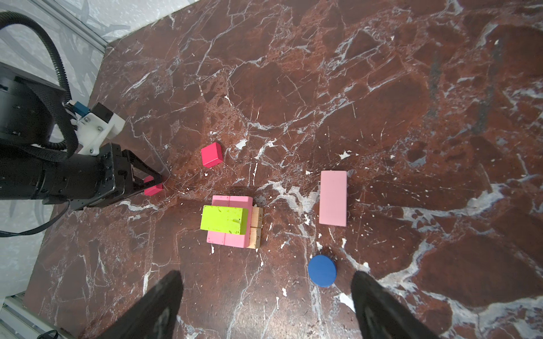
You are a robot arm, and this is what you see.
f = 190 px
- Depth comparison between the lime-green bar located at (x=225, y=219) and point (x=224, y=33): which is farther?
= point (x=224, y=33)
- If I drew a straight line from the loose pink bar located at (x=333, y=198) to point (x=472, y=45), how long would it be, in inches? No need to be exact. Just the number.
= 9
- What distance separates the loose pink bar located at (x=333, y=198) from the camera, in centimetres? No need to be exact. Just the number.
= 22
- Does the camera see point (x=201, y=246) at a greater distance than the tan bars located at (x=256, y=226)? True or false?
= True
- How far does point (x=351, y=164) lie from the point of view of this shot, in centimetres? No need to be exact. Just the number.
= 24
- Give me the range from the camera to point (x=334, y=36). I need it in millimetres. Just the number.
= 295
